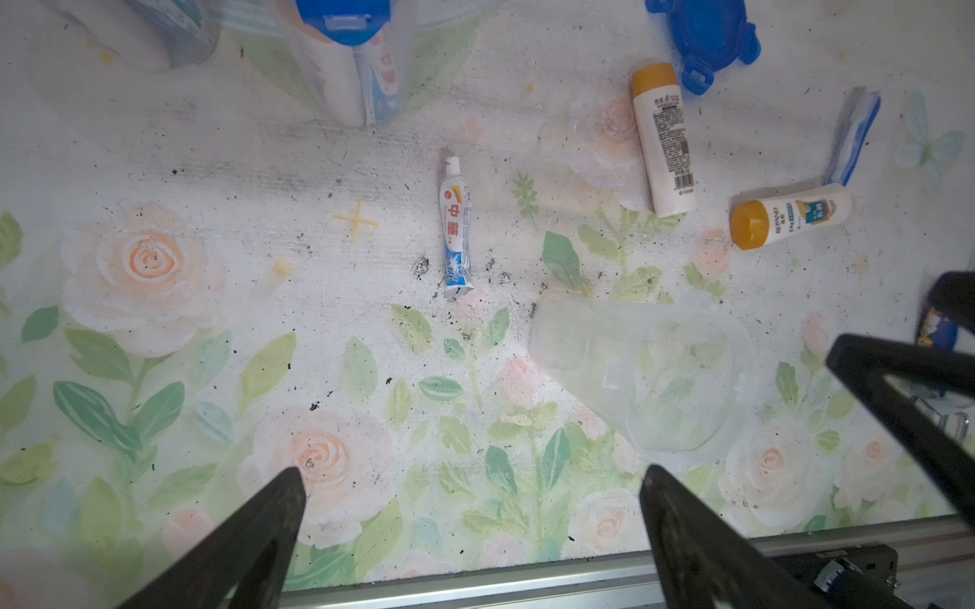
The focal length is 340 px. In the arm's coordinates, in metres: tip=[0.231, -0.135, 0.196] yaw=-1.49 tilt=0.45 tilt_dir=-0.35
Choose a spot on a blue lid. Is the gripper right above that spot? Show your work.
Blue lid: pixel (350, 22)
Where the gripper would land: (431, 347)
Error right in the image ≈ -0.039 m
Error up in the image ≈ 0.150 m
Image right, in the arm's axes = (cos(yaw), sin(yaw)) = (cos(-1.49), sin(-1.49)) = (0.081, -0.997)
Image up, in the arm's axes = (-sin(yaw), cos(yaw)) = (0.997, 0.081)
Move = error right · image right + error up · image up = -0.039 · (0.081, -0.997) + 0.150 · (0.997, 0.081) = (0.146, 0.051) m
Target = tip + move = (0.231, -0.135) + (0.146, 0.051) = (0.377, -0.084) m
Distance to move = √(0.146² + 0.051²) = 0.155 m
Lined up (within 0.02 m)? 0.155 ≥ 0.02, so no
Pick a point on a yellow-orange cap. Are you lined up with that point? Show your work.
Yellow-orange cap: pixel (658, 74)
Where the gripper would land: (431, 347)
Error right in the image ≈ 0.194 m
Error up in the image ≈ 0.214 m
Image right, in the arm's axes = (cos(yaw), sin(yaw)) = (cos(-1.49), sin(-1.49)) = (0.081, -0.997)
Image up, in the arm's axes = (-sin(yaw), cos(yaw)) = (0.997, 0.081)
Move = error right · image right + error up · image up = 0.194 · (0.081, -0.997) + 0.214 · (0.997, 0.081) = (0.229, -0.176) m
Target = tip + move = (0.231, -0.135) + (0.229, -0.176) = (0.460, -0.311) m
Distance to move = √(0.229² + (-0.176)²) = 0.289 m
Lined up (within 0.02 m)? 0.289 ≥ 0.02, so no
